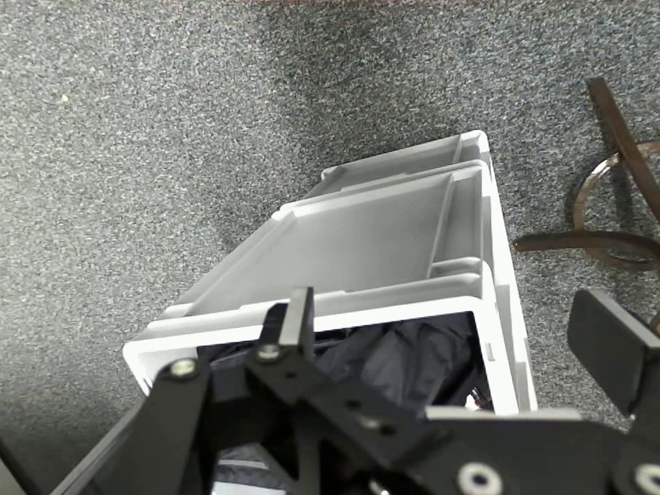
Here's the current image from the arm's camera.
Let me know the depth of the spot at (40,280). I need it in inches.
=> 64.2 inches
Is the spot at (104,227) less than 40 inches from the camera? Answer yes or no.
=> no
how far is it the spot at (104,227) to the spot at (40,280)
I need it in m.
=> 0.389 meters
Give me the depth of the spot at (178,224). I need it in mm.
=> 1362 millimeters
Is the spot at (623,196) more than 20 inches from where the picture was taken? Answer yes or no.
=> yes
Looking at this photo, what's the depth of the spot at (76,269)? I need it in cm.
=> 155.6 centimeters
